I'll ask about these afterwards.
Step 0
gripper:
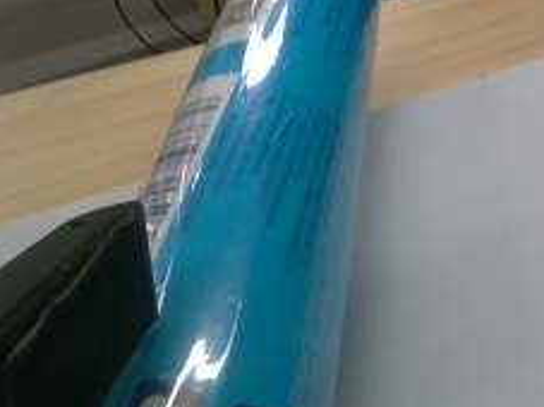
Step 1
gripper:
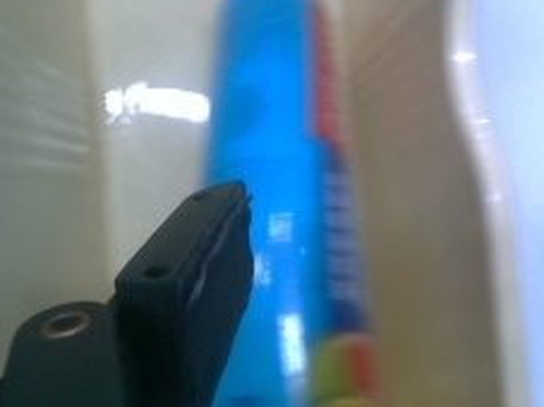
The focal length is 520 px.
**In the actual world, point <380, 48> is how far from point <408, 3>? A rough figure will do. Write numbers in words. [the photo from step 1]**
Thirty-seven millimetres.

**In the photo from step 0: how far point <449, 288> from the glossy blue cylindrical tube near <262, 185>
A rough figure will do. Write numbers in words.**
Seventy-six millimetres.

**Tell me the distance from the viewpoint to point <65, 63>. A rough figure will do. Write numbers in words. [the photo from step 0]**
One thousand three hundred forty-four millimetres.

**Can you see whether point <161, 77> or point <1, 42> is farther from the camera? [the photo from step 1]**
Point <161, 77>.

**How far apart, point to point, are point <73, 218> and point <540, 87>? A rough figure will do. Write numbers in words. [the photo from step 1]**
Two hundred seventy-eight millimetres.

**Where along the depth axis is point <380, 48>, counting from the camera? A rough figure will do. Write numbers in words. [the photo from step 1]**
Two hundred fifty-four millimetres.

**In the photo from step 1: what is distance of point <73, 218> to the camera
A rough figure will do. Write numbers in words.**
Two hundred seventy-two millimetres.

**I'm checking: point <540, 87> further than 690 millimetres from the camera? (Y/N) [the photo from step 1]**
N.

